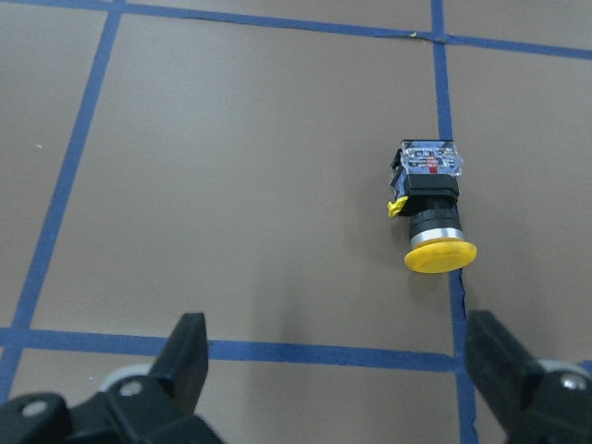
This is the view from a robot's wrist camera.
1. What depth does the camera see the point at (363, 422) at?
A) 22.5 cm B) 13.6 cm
A
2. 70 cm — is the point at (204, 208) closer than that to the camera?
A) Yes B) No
A
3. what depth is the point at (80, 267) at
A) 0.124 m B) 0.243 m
B
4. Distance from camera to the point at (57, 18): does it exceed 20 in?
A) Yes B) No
B
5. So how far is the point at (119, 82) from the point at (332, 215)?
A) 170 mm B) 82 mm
A
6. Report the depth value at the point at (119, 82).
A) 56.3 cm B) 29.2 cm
B
